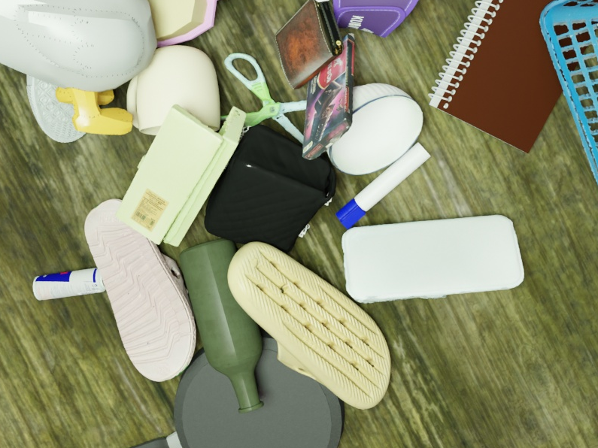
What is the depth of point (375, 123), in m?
0.776
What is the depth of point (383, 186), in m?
0.831
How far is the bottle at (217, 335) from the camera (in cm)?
84.5
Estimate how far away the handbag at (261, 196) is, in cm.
81.4
